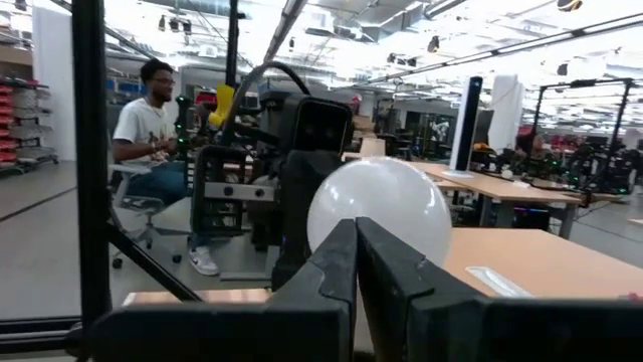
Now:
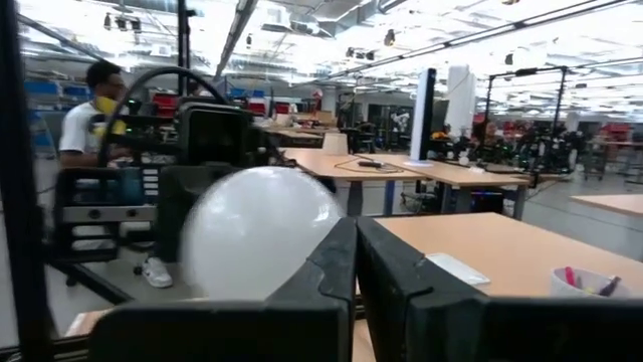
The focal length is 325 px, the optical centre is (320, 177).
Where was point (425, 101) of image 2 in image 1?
[467, 110]
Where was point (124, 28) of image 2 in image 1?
[176, 30]
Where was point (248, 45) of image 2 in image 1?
[291, 48]
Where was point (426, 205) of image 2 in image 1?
[463, 218]
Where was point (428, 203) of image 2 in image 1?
[465, 216]
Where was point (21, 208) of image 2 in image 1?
[91, 189]
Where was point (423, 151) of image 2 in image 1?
[463, 161]
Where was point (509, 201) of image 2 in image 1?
[556, 220]
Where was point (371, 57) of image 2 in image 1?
[413, 64]
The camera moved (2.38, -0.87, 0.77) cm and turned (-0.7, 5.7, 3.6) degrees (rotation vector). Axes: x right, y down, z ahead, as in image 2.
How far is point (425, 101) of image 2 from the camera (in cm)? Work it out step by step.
Match in image 1: (467, 110)
Lens distortion: small
With the camera's turn undone = (467, 110) rotated by (0.7, -5.7, -3.6) degrees = (426, 101)
Parallax in x = 426 - 425 = 1 px, too small to triangulate
Estimated depth ≈ 280.8 cm
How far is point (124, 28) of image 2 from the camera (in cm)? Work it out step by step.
Match in image 1: (176, 30)
Lens distortion: small
With the camera's turn undone = (176, 30) rotated by (0.7, -5.7, -3.6) degrees = (125, 28)
Parallax in x = 125 - 124 = 1 px, too small to triangulate
Estimated depth ≈ 432.8 cm
